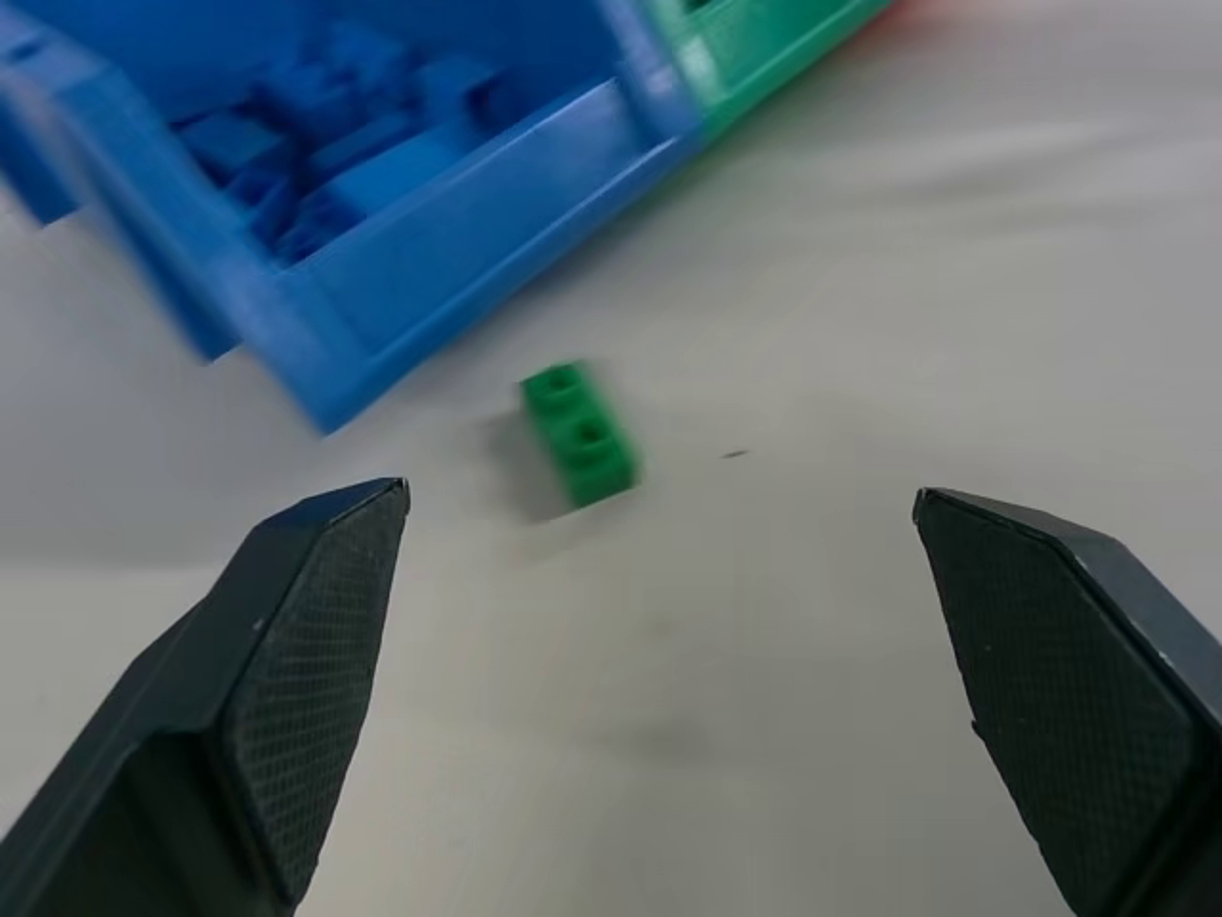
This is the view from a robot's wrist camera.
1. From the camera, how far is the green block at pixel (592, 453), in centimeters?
16.9 cm.
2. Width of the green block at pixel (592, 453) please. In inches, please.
0.7 in.
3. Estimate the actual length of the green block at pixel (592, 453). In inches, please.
1.4 in.
